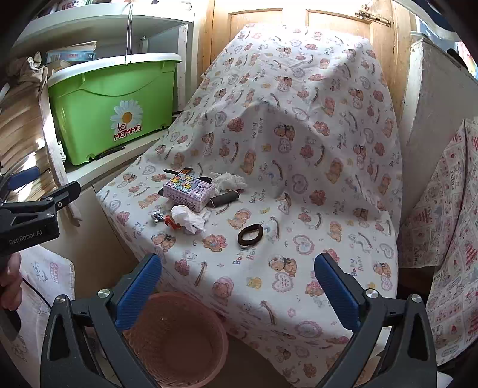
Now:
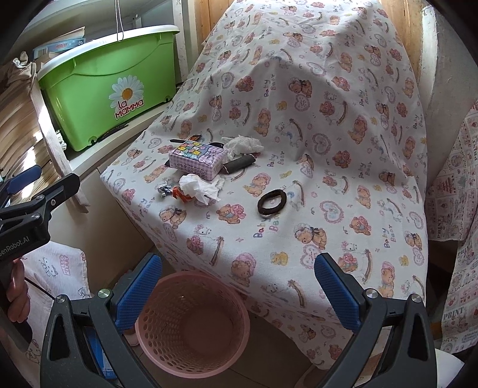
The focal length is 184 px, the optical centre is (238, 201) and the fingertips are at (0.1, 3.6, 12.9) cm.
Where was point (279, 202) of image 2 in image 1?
[257, 235]
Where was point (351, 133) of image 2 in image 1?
[327, 174]
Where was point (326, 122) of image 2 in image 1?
[305, 164]
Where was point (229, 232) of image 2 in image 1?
[212, 258]
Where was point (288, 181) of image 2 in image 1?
[266, 217]
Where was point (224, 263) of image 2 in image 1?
[206, 284]
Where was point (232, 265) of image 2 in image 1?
[213, 286]
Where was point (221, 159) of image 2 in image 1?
[208, 193]
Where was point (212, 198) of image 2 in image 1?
[199, 228]
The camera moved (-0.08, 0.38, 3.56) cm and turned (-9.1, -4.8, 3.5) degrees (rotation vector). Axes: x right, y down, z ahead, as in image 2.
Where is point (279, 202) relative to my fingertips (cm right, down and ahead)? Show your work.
Same point in image 1: (257, 235)
Lens distortion: small
With the camera's turn undone = (257, 235) rotated by (9.1, 4.8, -3.5) degrees = (273, 204)
Disparity in x = 273 - 279 = -6 px, too small to triangulate
Depth: about 22.1 cm
Right of the camera = (x - centre x) * depth / focal length = (279 - 238) * 22.1 / 184 = 4.9 cm
Down from the camera = (y - centre y) * depth / focal length = (202 - 201) * 22.1 / 184 = 0.1 cm
From the fingertips = (right, down, depth) - fingertips = (4.9, 0.1, 22.1) - (0.1, 3.6, 12.9) = (4.8, -3.5, 9.2) cm
Would closing now pinch that exact spot? no
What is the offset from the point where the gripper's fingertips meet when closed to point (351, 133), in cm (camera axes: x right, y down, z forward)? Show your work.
Same point in image 1: (327, 174)
Lens distortion: too large to triangulate
Depth: about 23.6 cm
Right of the camera: about 17.8 cm
Down from the camera: about -10.7 cm
From the fingertips = (right, down, depth) - fingertips = (17.8, -10.7, 23.6) - (0.1, 3.6, 12.9) = (17.7, -14.3, 10.7) cm
Would closing now pinch that exact spot? no
